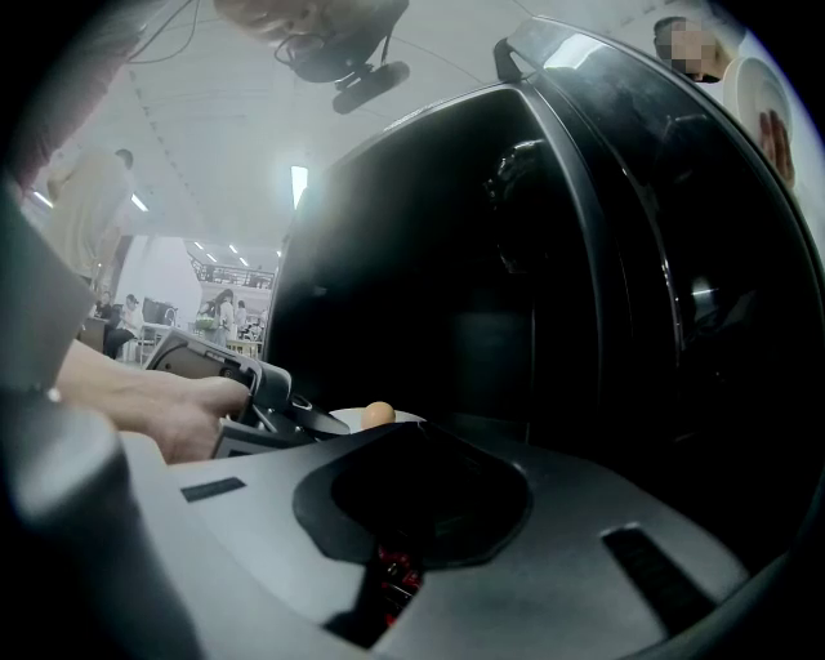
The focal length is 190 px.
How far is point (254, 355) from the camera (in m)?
2.65
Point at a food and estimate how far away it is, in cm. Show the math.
Position in the image: (377, 414)
Endpoints: (363, 418), (394, 409)
Span in the image = sqrt((394 - 363)^2 + (418 - 409)^2) = 32 px
Physical span ≈ 3.9 cm
Depth = focal length * physical span / span in the image = 190 * 3.9 / 32 = 23.2 cm
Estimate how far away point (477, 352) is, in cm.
37.4
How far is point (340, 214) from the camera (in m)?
0.26
